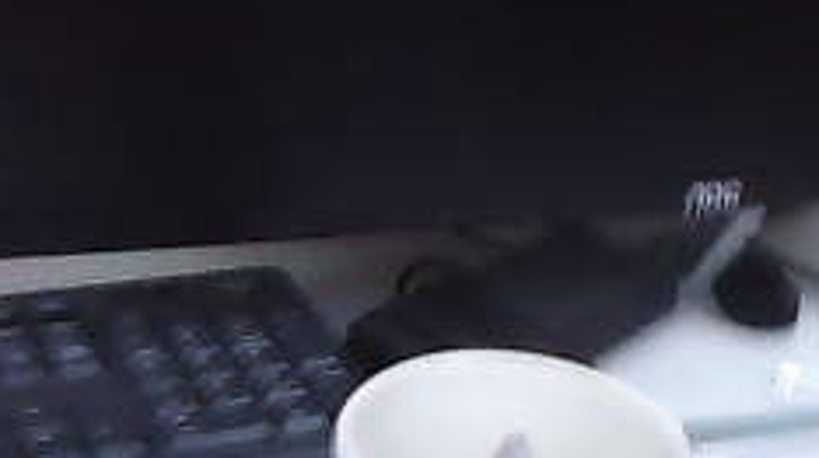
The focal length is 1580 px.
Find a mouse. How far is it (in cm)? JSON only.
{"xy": [757, 291], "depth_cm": 72.6}
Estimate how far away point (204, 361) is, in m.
0.576
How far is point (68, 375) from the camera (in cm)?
55.8
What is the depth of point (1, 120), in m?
0.491
